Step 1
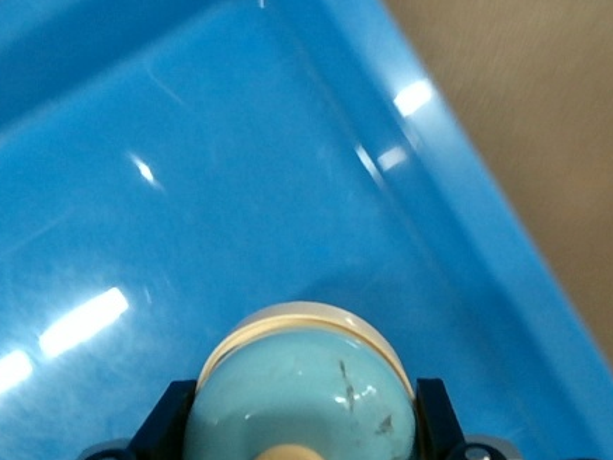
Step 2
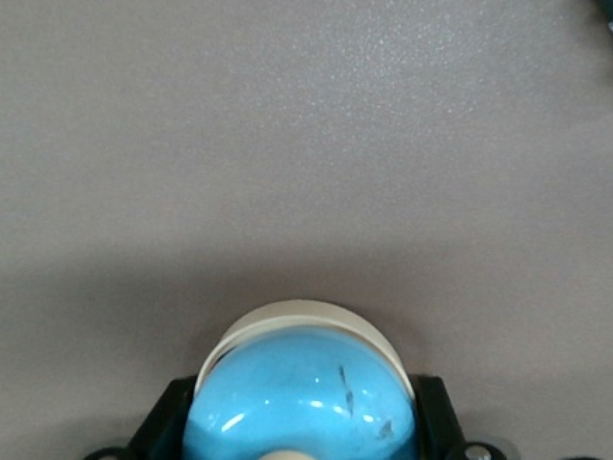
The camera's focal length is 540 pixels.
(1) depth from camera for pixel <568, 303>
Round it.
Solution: 15 cm.
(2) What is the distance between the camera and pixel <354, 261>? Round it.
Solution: 15 cm.
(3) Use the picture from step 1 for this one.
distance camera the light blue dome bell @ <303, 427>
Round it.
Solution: 13 cm.
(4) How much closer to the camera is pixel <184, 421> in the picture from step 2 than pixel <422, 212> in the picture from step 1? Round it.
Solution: 3 cm.
